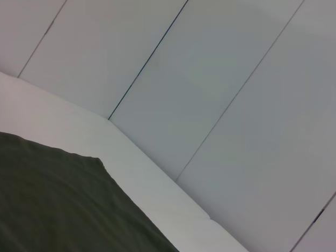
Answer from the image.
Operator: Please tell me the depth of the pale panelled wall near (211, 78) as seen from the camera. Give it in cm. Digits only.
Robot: 111.3
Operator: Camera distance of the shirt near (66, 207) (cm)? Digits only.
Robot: 46.8
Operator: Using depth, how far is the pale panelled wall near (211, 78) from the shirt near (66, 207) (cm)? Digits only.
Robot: 76.0
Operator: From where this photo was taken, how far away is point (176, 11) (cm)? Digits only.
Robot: 123.6
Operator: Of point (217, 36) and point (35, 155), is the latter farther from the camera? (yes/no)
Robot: no
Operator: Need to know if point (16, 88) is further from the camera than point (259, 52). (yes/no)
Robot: no
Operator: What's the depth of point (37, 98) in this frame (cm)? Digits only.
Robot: 91.3
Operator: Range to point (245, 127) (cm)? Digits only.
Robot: 100.9
